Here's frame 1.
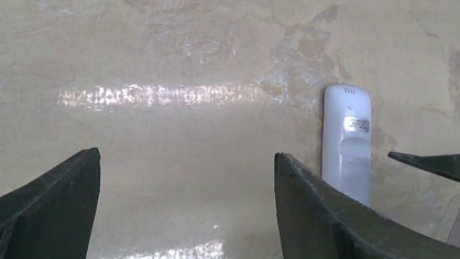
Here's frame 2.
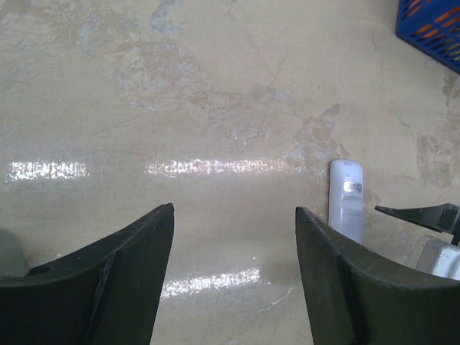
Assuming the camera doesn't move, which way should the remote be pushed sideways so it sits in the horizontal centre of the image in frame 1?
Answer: left
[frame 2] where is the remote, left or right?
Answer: right
